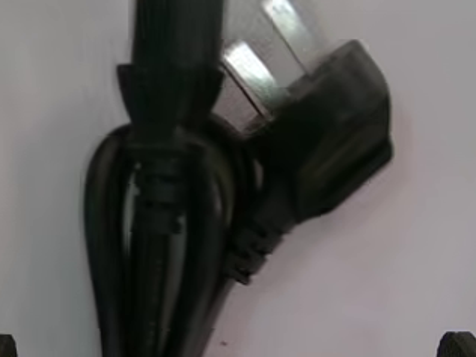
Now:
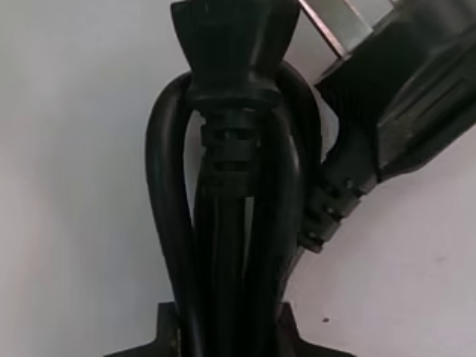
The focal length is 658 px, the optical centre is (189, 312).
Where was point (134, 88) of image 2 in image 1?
[81, 132]
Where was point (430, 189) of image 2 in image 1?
[337, 230]
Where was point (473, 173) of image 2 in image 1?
[374, 218]
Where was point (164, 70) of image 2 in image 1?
[108, 118]
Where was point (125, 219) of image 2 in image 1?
[70, 248]
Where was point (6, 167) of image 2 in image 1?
out of view
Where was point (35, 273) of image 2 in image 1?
out of view
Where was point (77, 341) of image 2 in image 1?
out of view
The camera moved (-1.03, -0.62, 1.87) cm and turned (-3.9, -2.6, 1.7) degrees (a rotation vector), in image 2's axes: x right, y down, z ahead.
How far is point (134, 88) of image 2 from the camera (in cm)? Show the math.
Same point in image 1: (81, 132)
Lens distortion: small
Corrected for the turn = (81, 132) rotated by (3.9, 2.6, -1.7) degrees = (103, 87)
Parallax in x = 103 - 134 = -31 px
Pixels from centre = 103 - 189 = -86 px
Depth = (focal length * move right - pixels from centre * move ahead) / parallax = (658 * (-1.03) - (-86) * 1.87) / (-31) = (-677.74 - (-160.82)) / (-31) = -516.92 / (-31) = 16.7 cm
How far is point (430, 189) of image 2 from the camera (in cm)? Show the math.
Same point in image 1: (337, 230)
Lens distortion: small
Corrected for the turn = (337, 230) rotated by (3.9, 2.6, -1.7) degrees = (367, 178)
Parallax in x = 367 - 430 = -63 px
Pixels from centre = 367 - 189 = 178 px
Depth = (focal length * move right - pixels from centre * move ahead) / parallax = (658 * (-1.03) - 178 * 1.87) / (-63) = (-677.74 - 332.86) / (-63) = -1010.6 / (-63) = 16.0 cm
